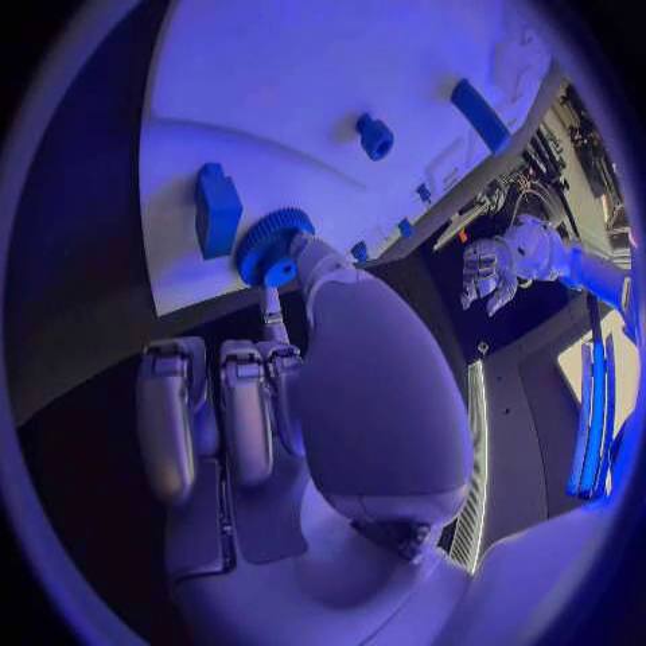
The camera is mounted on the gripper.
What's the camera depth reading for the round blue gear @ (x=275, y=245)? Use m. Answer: 0.110
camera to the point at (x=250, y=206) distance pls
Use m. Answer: 0.085
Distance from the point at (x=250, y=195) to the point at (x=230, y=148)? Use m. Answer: 0.027
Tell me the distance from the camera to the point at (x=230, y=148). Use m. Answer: 0.052
